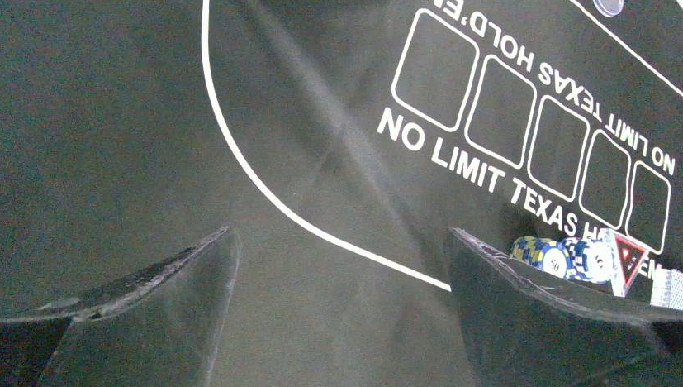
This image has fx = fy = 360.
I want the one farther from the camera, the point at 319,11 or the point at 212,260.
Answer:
The point at 319,11.
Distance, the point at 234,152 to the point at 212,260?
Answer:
12.6 centimetres.
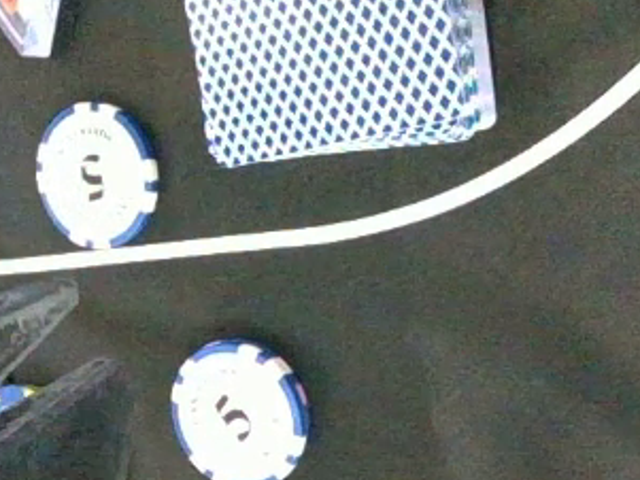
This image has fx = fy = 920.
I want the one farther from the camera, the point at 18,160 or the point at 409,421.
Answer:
The point at 18,160.
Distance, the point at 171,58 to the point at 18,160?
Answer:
6.2 centimetres.
